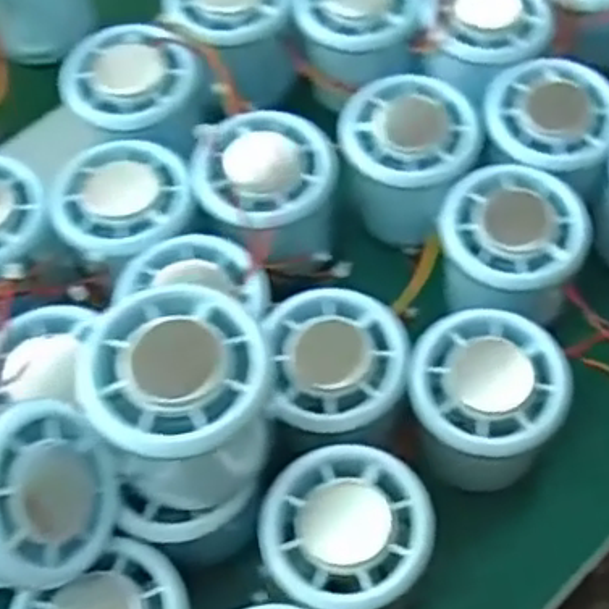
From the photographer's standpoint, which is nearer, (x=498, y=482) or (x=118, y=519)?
(x=118, y=519)

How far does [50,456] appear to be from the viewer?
0.304 metres

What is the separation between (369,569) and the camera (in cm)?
31.3

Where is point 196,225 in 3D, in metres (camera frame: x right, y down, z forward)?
(-0.044, -0.032, 0.387)

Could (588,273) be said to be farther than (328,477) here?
Yes

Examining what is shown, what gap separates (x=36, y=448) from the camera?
0.299 metres

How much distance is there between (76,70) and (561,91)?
0.704ft

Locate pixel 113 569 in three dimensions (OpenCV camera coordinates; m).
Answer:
(-0.065, 0.090, 0.324)

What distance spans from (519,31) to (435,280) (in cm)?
11.9

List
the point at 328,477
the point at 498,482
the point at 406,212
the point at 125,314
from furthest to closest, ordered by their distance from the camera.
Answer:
1. the point at 406,212
2. the point at 498,482
3. the point at 328,477
4. the point at 125,314

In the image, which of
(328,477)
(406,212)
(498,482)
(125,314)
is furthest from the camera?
(406,212)

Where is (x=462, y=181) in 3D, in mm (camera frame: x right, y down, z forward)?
(65, -51, 381)

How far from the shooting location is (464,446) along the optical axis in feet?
1.090

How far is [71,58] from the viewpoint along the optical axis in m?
0.430

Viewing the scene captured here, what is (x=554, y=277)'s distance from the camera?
14.35 inches

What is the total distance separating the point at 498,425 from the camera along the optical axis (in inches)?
13.18

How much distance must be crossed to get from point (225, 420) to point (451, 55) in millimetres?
217

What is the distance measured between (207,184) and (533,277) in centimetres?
13.9

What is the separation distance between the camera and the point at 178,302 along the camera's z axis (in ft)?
0.987

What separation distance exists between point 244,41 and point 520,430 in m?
0.223

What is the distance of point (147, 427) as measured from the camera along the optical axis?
27.7cm

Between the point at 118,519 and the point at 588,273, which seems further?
the point at 588,273

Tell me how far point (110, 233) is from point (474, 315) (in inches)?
5.88
